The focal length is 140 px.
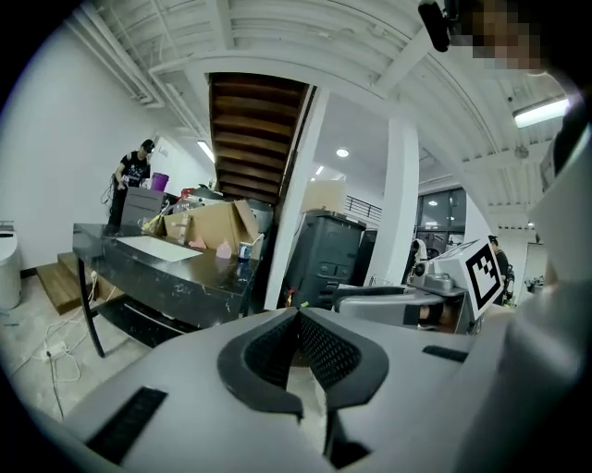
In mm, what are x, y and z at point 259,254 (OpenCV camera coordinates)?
(-404, 201, 1514)

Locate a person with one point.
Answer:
(133, 175)

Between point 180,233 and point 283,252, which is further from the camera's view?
point 283,252

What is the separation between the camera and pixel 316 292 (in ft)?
3.781

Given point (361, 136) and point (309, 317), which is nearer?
point (309, 317)

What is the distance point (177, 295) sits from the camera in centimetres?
32.4

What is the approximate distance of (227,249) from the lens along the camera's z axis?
68.2 centimetres

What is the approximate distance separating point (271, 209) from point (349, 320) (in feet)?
6.714

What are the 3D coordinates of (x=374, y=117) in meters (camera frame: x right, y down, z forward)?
(1.325, -2.017, 1.751)

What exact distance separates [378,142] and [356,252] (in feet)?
8.793

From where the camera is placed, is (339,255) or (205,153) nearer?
(339,255)

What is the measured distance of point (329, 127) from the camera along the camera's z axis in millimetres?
2382

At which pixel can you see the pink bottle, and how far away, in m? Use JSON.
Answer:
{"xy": [224, 249], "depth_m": 0.675}

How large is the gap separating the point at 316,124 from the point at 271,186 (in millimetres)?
1766

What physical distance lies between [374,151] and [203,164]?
4798 mm

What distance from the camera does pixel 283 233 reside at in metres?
1.082

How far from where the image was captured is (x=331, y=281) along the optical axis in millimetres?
1182

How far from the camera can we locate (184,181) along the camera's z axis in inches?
115.17

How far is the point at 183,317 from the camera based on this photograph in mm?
327
